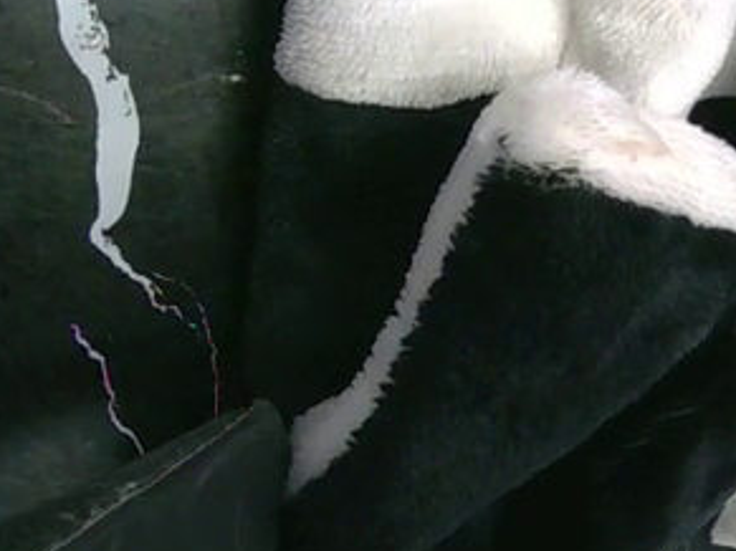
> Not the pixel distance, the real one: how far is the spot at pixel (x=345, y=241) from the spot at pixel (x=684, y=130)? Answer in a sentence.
The spot at pixel (x=345, y=241) and the spot at pixel (x=684, y=130) sit about 5.5cm from each other.
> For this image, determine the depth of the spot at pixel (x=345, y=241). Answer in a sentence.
The depth of the spot at pixel (x=345, y=241) is 17.7cm.
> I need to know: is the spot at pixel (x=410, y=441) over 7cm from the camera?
yes
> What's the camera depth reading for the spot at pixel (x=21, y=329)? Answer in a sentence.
From the look of it, the spot at pixel (x=21, y=329) is 18.0cm from the camera.
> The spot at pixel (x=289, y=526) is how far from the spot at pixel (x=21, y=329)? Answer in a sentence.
The distance separating the spot at pixel (x=21, y=329) and the spot at pixel (x=289, y=526) is roughly 5.3cm.
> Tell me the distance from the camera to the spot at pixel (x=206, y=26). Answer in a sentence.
The spot at pixel (x=206, y=26) sits 17.5cm from the camera.
